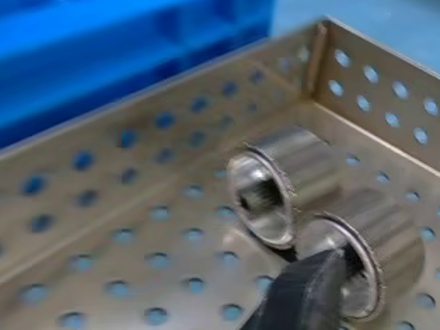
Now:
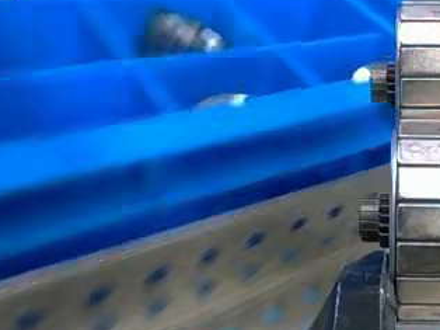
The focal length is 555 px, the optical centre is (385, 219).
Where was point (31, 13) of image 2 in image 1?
out of view
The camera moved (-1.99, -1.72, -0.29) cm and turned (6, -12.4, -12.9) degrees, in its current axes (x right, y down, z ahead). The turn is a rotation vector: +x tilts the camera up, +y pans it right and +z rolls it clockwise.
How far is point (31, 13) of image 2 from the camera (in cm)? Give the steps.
Same point in image 1: out of view, so can't triangulate
Depth ≈ 19.5 cm
